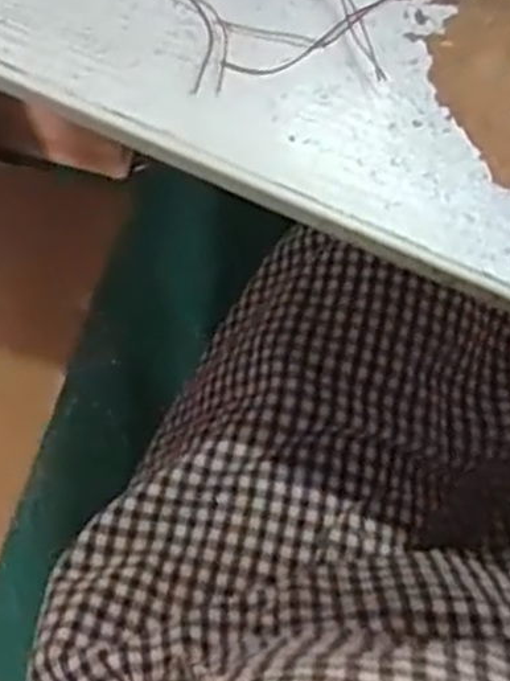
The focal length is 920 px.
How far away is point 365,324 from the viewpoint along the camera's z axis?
1.696ft

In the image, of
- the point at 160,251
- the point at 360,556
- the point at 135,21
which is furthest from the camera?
the point at 160,251

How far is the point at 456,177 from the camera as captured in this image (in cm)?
34.4

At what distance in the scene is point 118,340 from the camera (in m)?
1.040

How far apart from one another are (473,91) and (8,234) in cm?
28.8

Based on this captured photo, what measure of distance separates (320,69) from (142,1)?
7.4cm

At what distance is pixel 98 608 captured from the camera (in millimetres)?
465

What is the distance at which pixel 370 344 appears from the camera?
51.7 centimetres

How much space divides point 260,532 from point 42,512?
0.557 m

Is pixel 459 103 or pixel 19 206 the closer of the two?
pixel 459 103

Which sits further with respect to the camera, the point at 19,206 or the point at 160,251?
the point at 160,251

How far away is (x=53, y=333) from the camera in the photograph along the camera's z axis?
20.11 inches

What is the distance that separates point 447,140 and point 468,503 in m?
0.264

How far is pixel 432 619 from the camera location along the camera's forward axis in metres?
0.441

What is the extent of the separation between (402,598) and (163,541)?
0.121 meters

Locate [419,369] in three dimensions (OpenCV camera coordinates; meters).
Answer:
(0.088, 0.013, 0.525)

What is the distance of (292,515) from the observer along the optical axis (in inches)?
19.69

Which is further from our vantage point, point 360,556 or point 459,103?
point 360,556

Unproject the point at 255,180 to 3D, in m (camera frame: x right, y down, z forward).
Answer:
(0.000, -0.059, 0.339)

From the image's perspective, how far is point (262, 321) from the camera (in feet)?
1.809

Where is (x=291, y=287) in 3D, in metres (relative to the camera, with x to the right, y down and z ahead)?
(0.021, -0.032, 0.549)

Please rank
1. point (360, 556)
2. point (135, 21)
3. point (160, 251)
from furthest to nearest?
point (160, 251), point (360, 556), point (135, 21)
